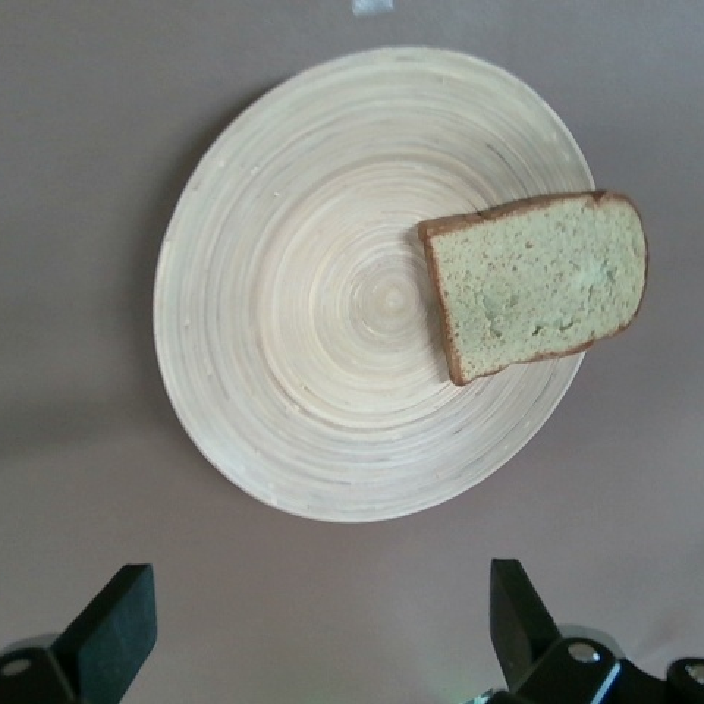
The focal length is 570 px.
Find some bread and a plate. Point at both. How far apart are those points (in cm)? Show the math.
Bread: at (537, 277), depth ≈ 37.5 cm
Plate: at (299, 336), depth ≈ 37.0 cm
Difference in the image plane ≈ 16.1 cm
Depth difference = 37.5 - 37.0 = 0.5 cm
Straight-line distance = √(difference in the image plane² + depth difference²) = √(16.1² + 0.5²) = 16.1 cm
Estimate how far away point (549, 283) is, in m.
0.378
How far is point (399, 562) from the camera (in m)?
0.485
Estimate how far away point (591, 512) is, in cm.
54.9
